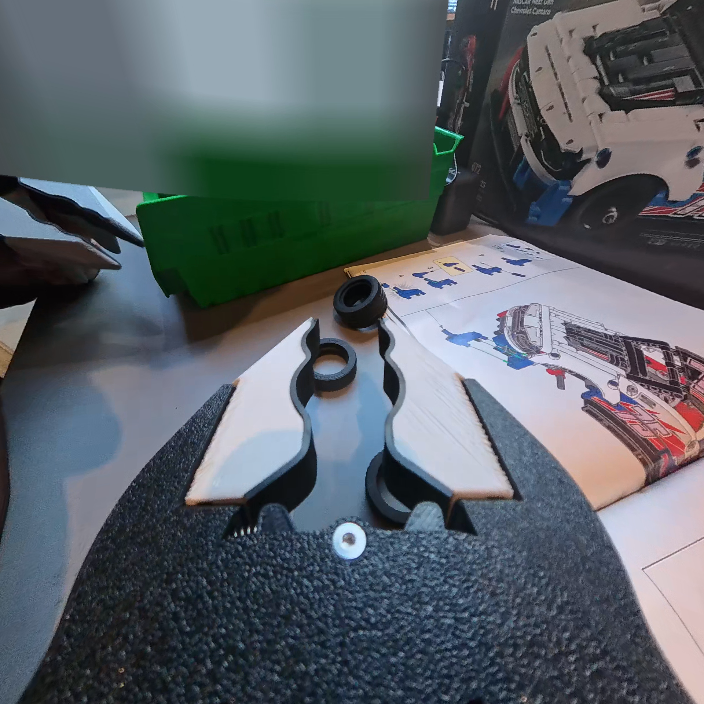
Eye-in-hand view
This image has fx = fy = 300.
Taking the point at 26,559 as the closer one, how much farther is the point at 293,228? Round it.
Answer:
~4 in
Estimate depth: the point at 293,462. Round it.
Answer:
~3 in
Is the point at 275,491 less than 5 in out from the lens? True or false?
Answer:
True
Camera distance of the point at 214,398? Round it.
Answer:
~3 in
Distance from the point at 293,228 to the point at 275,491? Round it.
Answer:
~10 in
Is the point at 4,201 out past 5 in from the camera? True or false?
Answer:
True
